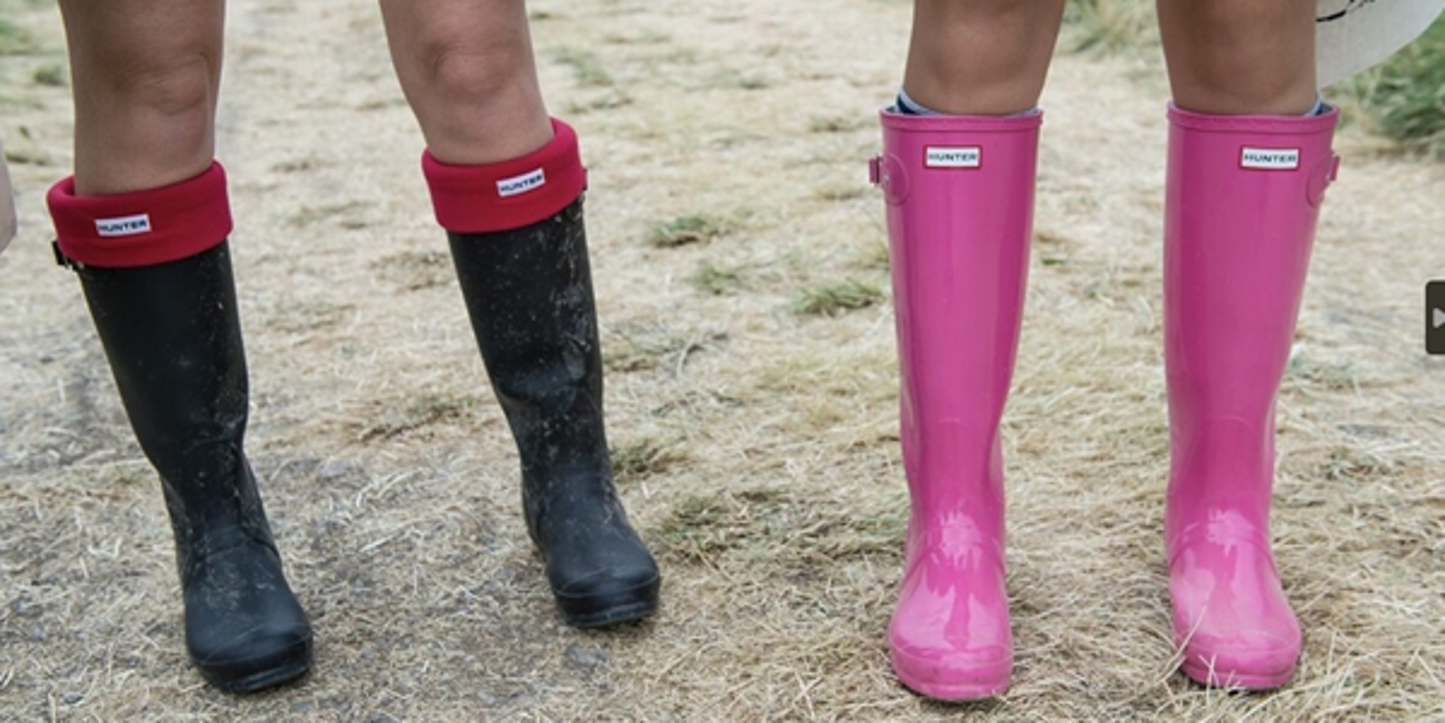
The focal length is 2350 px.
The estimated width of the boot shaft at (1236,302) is 0.10 meters.
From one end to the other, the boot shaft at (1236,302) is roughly 0.30 meters.
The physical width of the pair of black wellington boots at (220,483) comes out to 0.36 meters.
